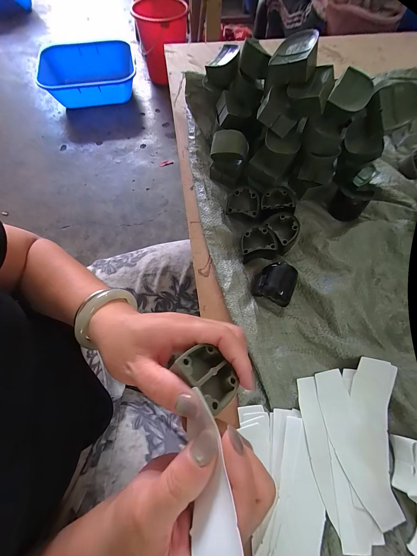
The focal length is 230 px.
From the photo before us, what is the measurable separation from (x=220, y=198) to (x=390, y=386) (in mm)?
311

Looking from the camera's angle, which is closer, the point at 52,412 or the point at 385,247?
the point at 52,412

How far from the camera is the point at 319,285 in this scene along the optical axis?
0.28 metres

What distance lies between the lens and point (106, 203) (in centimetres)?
121.5

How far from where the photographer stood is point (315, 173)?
0.33 metres

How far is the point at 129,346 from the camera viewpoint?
0.17 meters

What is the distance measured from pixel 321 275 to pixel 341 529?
0.25 metres

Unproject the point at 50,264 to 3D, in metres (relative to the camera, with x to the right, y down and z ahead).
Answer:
(-0.195, -0.016, 0.277)

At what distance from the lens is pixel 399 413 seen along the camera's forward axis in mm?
240

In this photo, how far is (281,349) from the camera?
0.27 metres

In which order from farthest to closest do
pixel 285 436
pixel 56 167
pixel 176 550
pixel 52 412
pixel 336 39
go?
pixel 56 167, pixel 336 39, pixel 52 412, pixel 285 436, pixel 176 550

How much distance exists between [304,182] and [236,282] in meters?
0.19

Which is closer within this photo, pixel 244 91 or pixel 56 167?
pixel 244 91

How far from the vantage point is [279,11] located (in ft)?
3.00

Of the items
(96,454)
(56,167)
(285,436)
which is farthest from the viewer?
(56,167)

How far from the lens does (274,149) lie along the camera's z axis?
0.960 feet

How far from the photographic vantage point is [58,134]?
145.9cm

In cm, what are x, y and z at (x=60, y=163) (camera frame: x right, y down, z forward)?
(-92.4, -71.4, 140.4)

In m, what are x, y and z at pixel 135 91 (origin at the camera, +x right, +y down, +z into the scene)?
(-0.515, -1.321, 1.606)

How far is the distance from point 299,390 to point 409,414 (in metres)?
0.11

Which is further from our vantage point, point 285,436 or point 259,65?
point 259,65

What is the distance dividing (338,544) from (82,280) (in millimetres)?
362

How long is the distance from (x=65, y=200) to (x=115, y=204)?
313 millimetres
